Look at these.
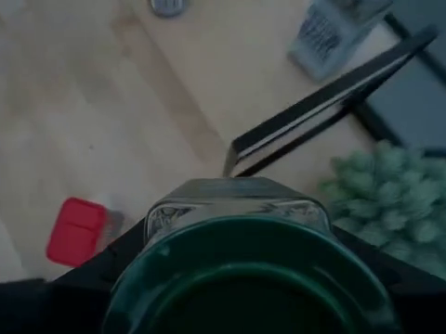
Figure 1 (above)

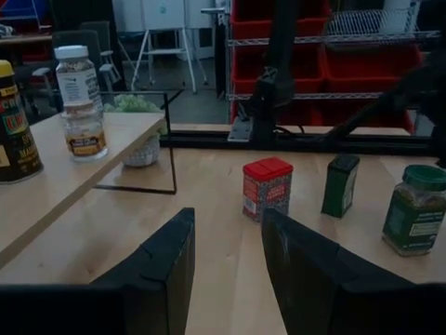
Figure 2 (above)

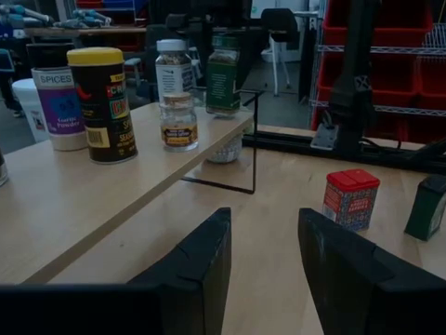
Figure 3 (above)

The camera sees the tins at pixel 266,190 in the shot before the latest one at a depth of 17 in.
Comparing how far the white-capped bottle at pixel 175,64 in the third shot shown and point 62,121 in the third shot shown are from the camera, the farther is the white-capped bottle at pixel 175,64 in the third shot shown.
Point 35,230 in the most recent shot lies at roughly 8 in from the camera.
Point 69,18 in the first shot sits 17 in from the camera.
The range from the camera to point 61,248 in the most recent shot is 8 in.
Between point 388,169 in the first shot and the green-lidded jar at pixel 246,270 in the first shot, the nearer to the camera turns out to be the green-lidded jar at pixel 246,270 in the first shot.
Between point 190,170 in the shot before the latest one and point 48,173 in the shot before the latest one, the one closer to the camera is point 48,173 in the shot before the latest one.
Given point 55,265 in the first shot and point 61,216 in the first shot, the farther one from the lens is point 55,265 in the first shot.
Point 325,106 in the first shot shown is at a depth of 10 in.
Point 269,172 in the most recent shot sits 24 in from the camera.
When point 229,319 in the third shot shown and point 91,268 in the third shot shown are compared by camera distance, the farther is point 91,268 in the third shot shown.
